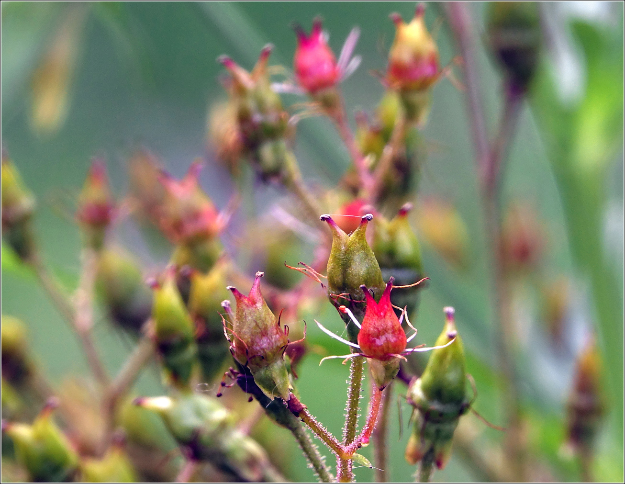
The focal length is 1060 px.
Question: longest dimension the green seed capsule at (438, 399)
Answer: 1.0cm

Question: Distance of the green seed capsule at (438, 399) from the lens?
1: 6.9cm 2: 9.9cm
Answer: 1

Question: the green seed capsule at (438, 399) how wide
Answer: 0.4cm

